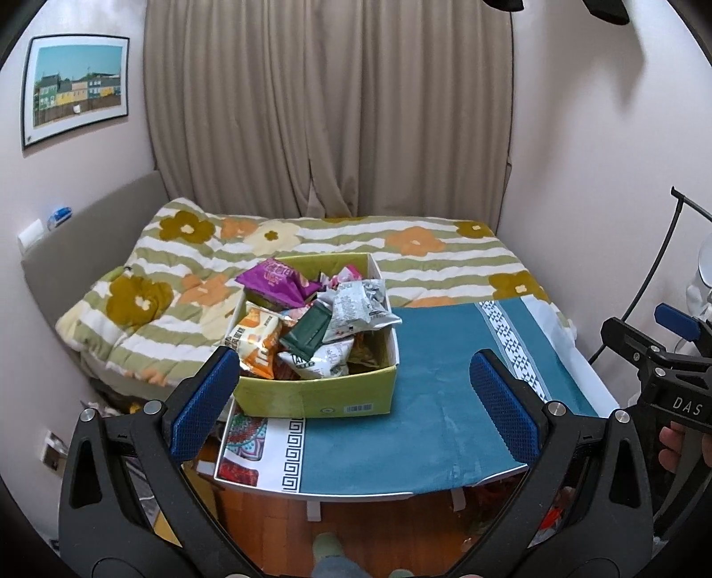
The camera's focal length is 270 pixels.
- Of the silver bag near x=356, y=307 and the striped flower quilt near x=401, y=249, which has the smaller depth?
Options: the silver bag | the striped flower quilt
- the silver bag
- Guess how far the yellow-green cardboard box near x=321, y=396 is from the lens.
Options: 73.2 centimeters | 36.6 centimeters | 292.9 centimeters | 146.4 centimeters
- 36.6 centimeters
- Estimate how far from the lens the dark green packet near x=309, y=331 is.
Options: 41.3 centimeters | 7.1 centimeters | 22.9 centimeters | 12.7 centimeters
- 41.3 centimeters
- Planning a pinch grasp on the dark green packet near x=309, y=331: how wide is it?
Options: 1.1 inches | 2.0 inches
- 2.0 inches
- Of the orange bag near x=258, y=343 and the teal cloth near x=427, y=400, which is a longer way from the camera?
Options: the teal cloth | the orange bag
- the teal cloth
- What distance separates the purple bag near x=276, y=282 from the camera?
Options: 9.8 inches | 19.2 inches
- 19.2 inches
